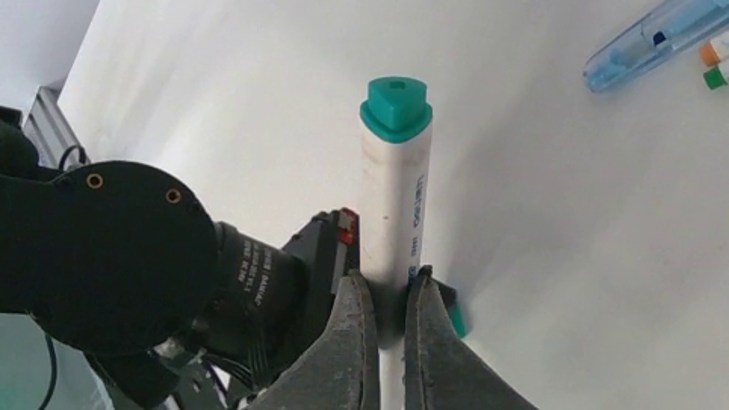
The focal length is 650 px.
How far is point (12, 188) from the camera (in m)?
0.234
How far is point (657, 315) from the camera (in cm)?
30.0
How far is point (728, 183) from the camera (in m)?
0.289
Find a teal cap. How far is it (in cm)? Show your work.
Pixel: (393, 108)
Edges: (360, 110), (431, 110)
Apparent size = 431 - 360 = 71 px
True size ≈ 1.2 cm
Distance from the camera = focal length × true size / apparent size = 650 × 1.2 / 71 = 11.0 cm
